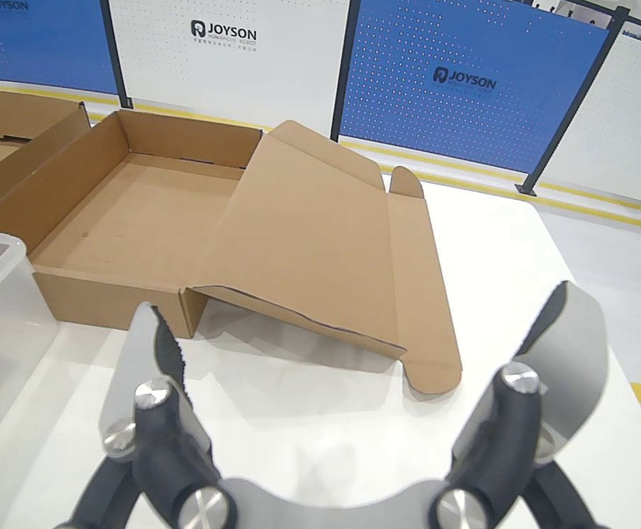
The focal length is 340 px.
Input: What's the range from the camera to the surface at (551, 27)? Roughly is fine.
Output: About 71 inches.
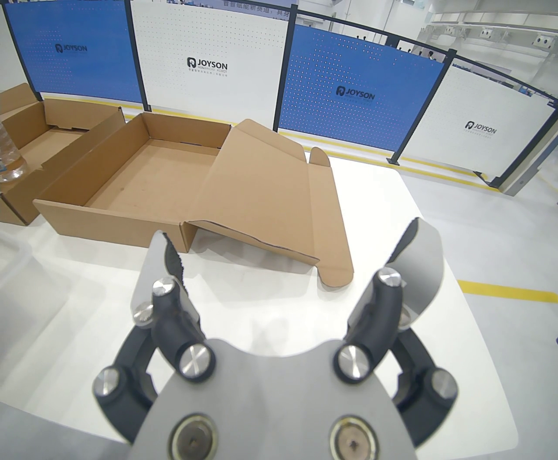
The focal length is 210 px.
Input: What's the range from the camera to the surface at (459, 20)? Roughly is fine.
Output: About 84 inches.
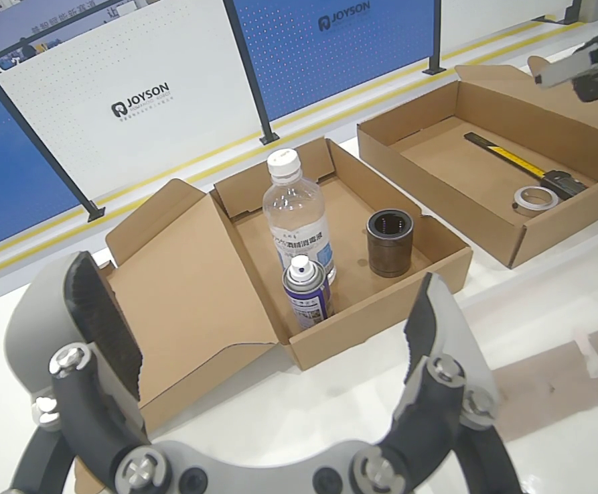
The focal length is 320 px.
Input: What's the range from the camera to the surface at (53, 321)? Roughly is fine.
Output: About 3 inches.
